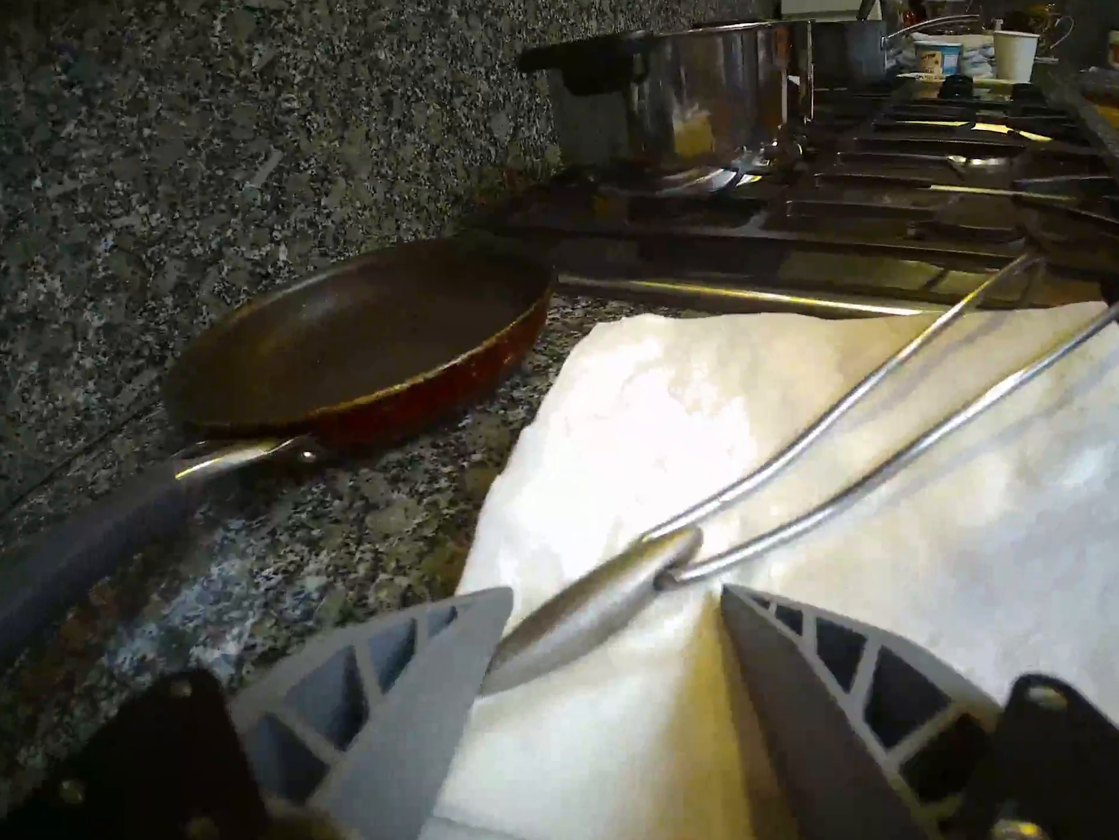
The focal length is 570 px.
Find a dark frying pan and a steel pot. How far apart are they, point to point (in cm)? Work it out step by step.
Dark frying pan: pixel (389, 340), depth ~ 32.3 cm
Steel pot: pixel (672, 104), depth ~ 34.5 cm
Difference in the image plane ~ 22.6 cm
Depth difference = 34.5 - 32.3 = 2.2 cm
Total distance = sqrt(difference in the image plane**2 + depth difference**2) = sqrt(22.6**2 + 2.2**2) = 22.7 cm
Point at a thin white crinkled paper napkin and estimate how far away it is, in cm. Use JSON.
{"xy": [1060, 543], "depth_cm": 10.6}
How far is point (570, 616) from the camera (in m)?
0.113
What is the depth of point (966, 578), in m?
0.106
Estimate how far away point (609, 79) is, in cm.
31.4
